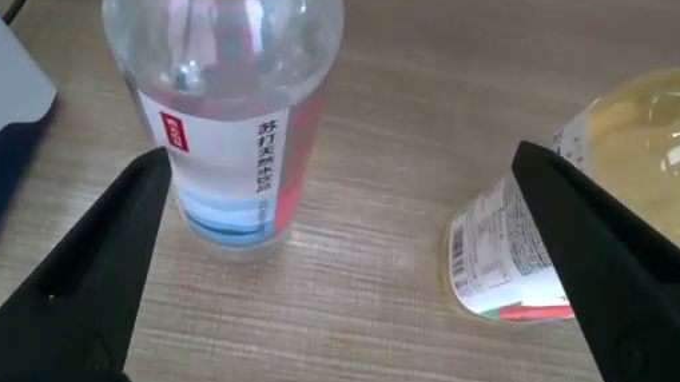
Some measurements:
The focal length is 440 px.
the spot at (677,218) depth from viewpoint	134mm
farther from viewpoint the spot at (461,158) vs the spot at (152,167)	the spot at (461,158)
closer: the spot at (27,202) or the spot at (462,199)	the spot at (27,202)
